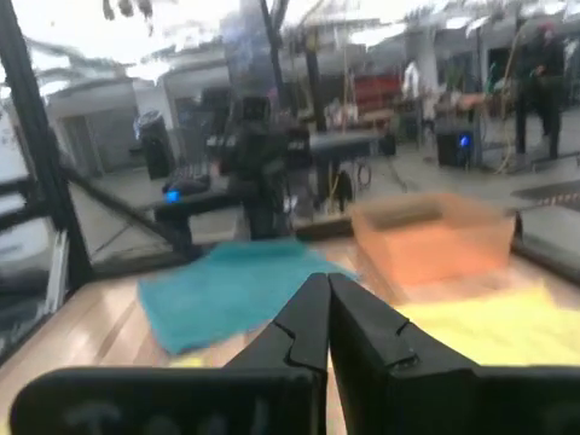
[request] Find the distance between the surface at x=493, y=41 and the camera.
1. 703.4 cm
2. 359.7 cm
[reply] 2
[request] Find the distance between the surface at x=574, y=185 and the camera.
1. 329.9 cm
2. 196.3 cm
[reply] 1
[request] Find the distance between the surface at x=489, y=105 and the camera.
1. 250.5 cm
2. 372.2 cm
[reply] 2
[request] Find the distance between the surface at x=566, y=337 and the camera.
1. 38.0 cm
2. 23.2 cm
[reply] 1
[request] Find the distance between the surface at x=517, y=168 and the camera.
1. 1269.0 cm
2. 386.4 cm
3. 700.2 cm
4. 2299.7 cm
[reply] 2
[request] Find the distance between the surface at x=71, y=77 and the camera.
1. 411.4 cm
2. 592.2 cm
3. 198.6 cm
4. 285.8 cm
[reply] 4
